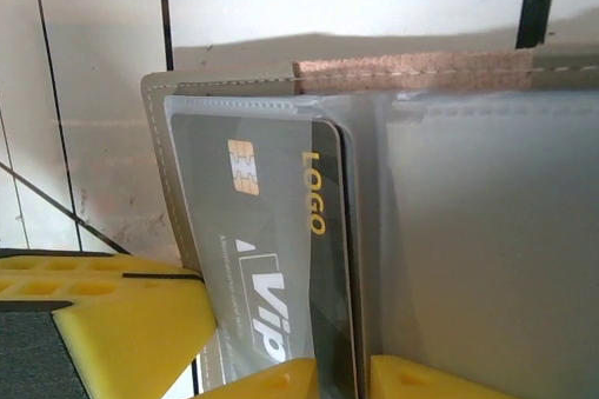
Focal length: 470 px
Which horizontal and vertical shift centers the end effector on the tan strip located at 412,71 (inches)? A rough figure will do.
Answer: Approximately 0 inches right and 2 inches up.
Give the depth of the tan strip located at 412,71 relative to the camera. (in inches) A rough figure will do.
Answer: 3 inches.
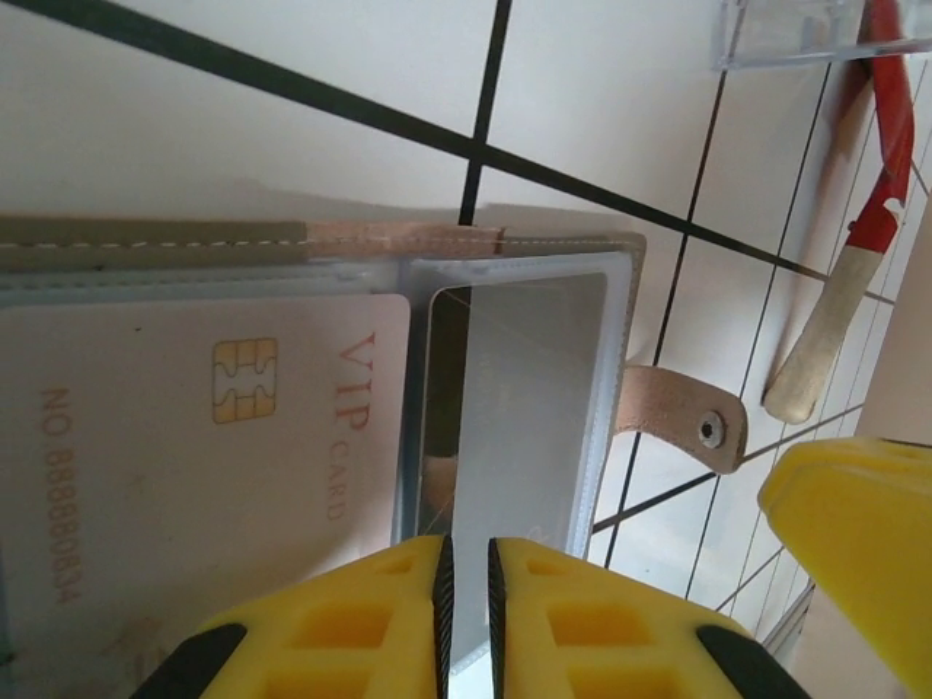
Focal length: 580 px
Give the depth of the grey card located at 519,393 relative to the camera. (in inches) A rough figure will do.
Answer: 5 inches.
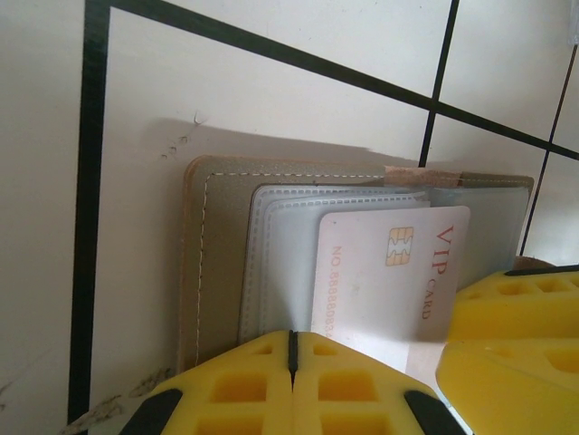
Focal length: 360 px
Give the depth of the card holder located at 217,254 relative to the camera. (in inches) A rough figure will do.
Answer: 3 inches.
